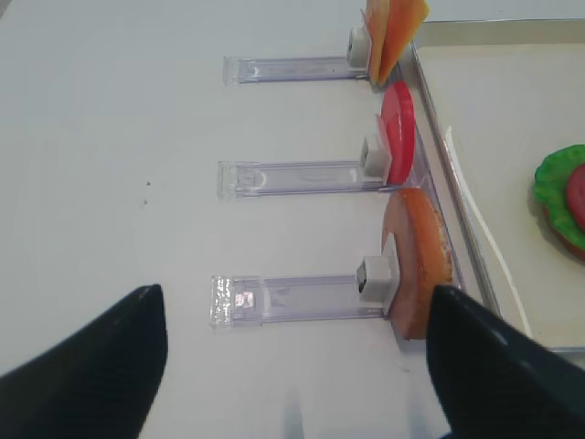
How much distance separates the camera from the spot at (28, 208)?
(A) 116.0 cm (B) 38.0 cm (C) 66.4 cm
(B)
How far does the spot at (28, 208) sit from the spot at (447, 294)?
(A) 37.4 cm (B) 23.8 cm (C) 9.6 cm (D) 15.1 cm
(A)
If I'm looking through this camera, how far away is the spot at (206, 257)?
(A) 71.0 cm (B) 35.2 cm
(B)
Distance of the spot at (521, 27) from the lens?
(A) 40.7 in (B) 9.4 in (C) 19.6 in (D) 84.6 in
(C)
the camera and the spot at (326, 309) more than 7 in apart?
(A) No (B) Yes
(B)
